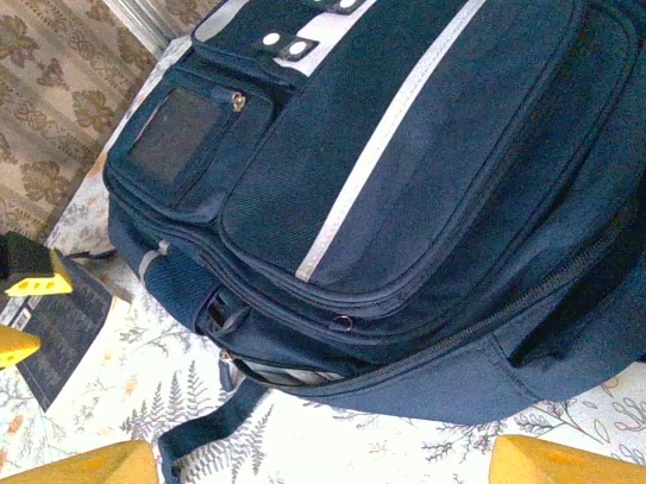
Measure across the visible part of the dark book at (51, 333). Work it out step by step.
Real size ≈ 13.1 cm
Opposite edges: (22, 374), (93, 277)
Size in the image = √((93 − 22)² + (374 − 277)²) = 120 px
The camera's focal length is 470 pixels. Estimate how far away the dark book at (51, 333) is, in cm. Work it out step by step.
Distance = focal length × real size ÷ size in the image = 470 × 13.1 ÷ 120 = 51.3 cm
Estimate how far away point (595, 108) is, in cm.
22.4
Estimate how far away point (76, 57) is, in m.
0.714
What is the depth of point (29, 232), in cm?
69.4
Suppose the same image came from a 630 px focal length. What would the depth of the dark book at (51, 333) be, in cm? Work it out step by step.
Distance = focal length × real size ÷ size in the image = 630 × 13.1 ÷ 120 = 68.8 cm
